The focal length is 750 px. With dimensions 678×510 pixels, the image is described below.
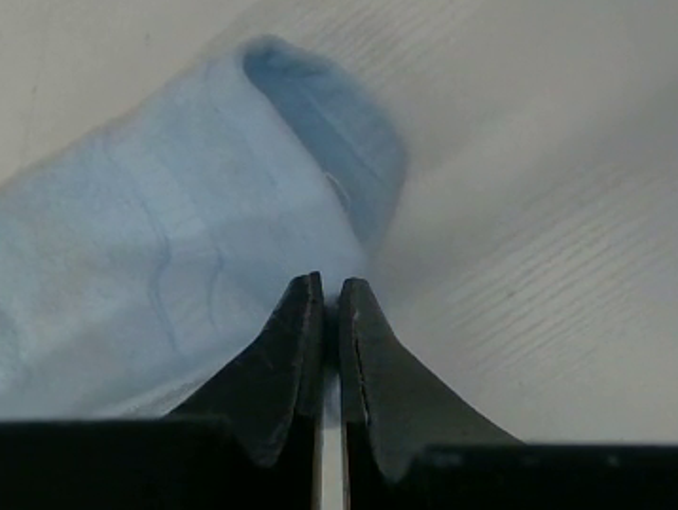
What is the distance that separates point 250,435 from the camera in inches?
2.99

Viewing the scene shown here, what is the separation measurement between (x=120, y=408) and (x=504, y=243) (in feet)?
0.559

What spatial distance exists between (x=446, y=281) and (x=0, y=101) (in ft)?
0.602

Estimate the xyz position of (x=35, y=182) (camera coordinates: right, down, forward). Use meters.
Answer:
(-0.118, -0.028, 0.286)

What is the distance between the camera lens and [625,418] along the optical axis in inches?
10.87

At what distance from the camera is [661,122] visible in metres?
0.261

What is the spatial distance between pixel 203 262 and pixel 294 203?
0.044 meters

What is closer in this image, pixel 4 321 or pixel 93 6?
pixel 93 6

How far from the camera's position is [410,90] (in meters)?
0.268

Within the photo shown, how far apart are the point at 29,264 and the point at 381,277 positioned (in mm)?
138

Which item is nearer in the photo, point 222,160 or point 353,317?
point 353,317

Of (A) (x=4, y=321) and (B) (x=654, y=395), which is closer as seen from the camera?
(B) (x=654, y=395)

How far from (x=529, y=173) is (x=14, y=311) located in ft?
0.674

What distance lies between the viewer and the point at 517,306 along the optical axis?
0.901 feet

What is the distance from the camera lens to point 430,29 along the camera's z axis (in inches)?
10.40

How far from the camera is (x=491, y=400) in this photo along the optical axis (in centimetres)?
28.0

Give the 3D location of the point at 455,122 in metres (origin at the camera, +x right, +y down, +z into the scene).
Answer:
(0.042, -0.048, 0.268)

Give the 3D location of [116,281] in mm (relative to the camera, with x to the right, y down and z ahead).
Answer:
(-89, 10, 300)

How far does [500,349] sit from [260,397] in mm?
202

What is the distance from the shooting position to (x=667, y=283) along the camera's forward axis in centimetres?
26.8

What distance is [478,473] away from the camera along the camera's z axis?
0.110 feet

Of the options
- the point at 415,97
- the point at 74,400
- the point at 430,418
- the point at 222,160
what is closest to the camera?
the point at 430,418

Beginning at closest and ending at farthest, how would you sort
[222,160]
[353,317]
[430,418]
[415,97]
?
[430,418], [353,317], [415,97], [222,160]
